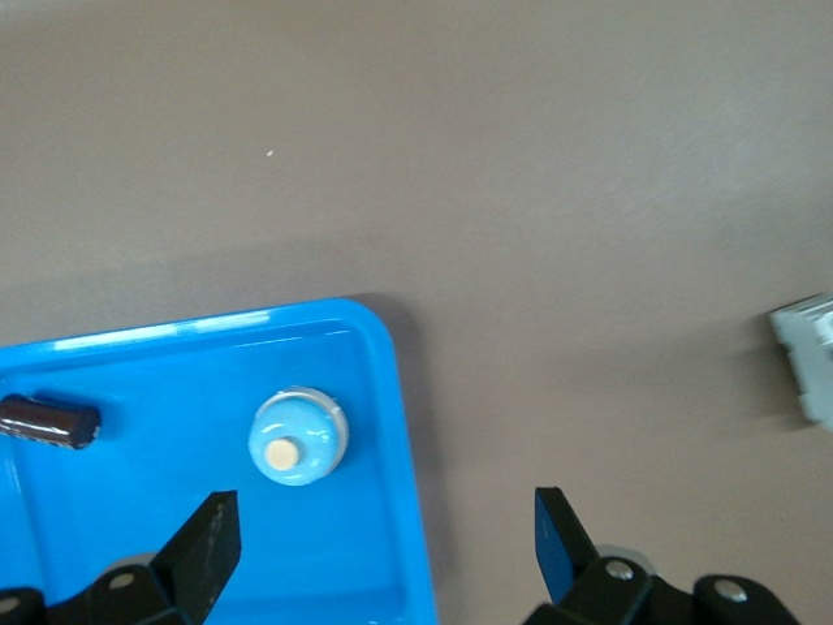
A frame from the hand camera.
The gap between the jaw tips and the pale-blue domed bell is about 17 centimeters.
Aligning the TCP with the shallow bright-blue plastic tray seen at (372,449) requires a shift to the left.
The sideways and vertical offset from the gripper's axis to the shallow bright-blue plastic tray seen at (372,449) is 2 centimeters to the left and 6 centimeters down.
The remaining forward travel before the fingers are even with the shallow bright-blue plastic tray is 18 centimeters.
